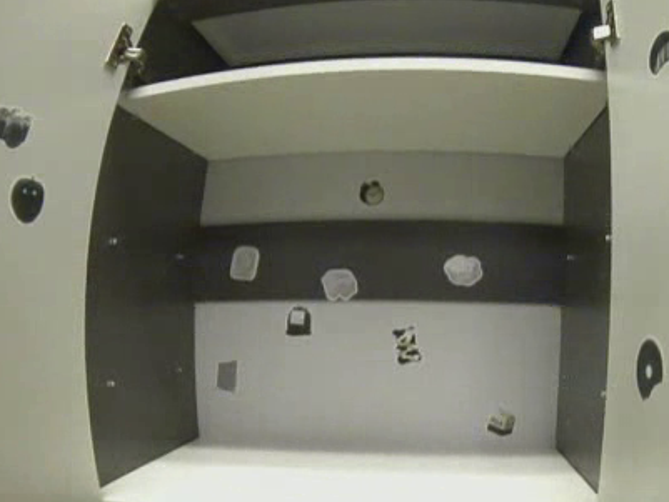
- depth to the cabinet seen at [356, 494]: 0.451 m.
- range to the spot at pixel [324, 311]: 0.715 m.
- spatial distance the cabinet seen at [356, 494] to the spot at pixel [402, 55]: 0.686 m.
- distance from camera to the spot at pixel [402, 55]: 0.767 m.
- distance from camera to the spot at pixel [244, 89]: 0.543 m.
